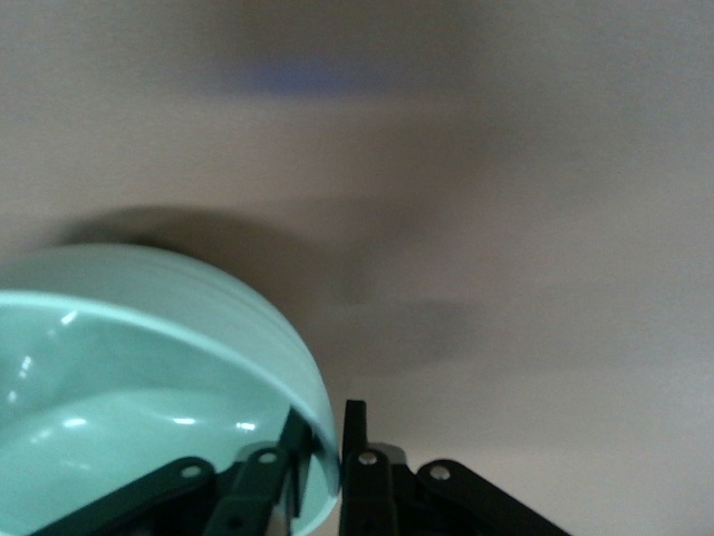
Where in the image can you see a green bowl? Write 'None' for anything that's not in the picture.
(134, 380)

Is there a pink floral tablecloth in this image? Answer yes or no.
No.

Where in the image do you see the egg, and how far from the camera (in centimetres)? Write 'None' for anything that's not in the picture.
None

